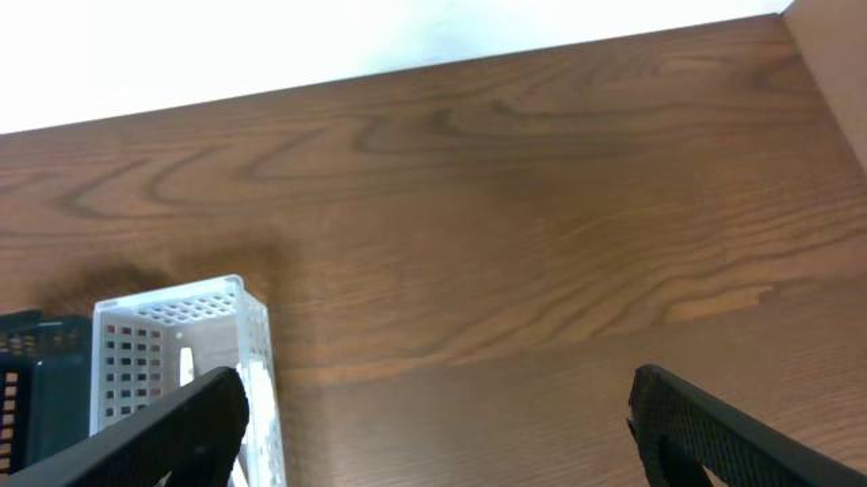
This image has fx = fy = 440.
Question: Relative to the gripper, how far over to the left or right is the white basket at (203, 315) in centimetres? Round it.
Answer: 22 cm left

Question: distance camera the white basket
Give it in centimetres. Round it.
Answer: 43 cm

